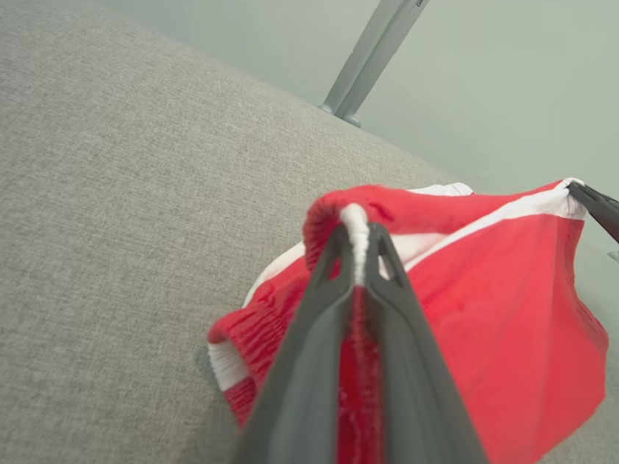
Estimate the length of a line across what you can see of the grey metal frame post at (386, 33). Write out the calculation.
Physical size ≈ 6.7 cm
Endpoints: (368, 23), (401, 42)
Size in the image = √((401 - 368)² + (42 - 23)²) = 38 px
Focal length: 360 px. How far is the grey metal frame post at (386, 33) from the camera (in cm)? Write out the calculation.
Distance = focal length × physical size / size in the image = 360 × 6.7 / 38 = 63.5 cm
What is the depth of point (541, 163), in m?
0.850
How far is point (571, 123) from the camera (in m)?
0.784
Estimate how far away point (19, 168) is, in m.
0.154
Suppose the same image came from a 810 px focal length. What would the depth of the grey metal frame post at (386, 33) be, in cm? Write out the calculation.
Distance = focal length × physical size / size in the image = 810 × 6.7 / 38 = 142.8 cm
